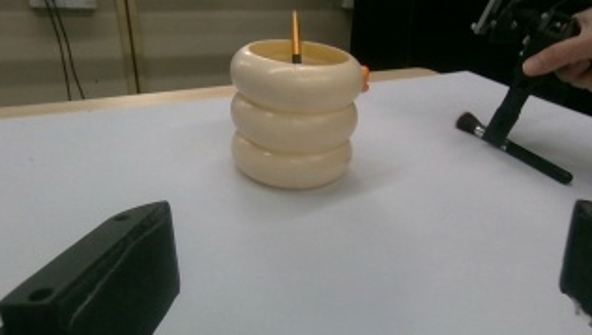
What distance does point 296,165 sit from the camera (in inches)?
12.21

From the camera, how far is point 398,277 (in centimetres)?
24.4

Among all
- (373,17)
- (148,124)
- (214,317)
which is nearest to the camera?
(214,317)

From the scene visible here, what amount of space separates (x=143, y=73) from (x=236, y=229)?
4.604 feet

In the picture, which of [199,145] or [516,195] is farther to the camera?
[199,145]

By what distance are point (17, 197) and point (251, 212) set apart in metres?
0.161

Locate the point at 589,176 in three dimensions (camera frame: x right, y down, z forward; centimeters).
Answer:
(29.5, 0.9, 38.4)

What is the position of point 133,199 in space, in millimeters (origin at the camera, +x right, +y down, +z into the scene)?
(-116, 23, 301)

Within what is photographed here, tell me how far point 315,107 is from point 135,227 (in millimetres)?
222

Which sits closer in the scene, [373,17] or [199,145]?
[199,145]

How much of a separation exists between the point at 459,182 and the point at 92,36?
4.457 feet

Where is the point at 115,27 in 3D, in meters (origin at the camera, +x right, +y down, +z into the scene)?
(-0.587, -0.457, 1.401)

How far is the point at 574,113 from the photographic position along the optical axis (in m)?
0.551

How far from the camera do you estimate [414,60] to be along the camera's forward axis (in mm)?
1571

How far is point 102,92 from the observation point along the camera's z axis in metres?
1.462

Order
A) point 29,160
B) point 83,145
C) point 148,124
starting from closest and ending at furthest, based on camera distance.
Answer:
point 29,160, point 83,145, point 148,124

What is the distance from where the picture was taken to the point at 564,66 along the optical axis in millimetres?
374

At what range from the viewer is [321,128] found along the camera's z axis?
0.985ft

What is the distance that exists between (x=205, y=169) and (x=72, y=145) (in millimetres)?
122

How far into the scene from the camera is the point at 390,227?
29.1cm

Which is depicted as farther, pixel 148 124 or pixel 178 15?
pixel 178 15

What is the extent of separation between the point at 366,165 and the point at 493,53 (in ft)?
3.613

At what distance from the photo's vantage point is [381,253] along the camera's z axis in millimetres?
264
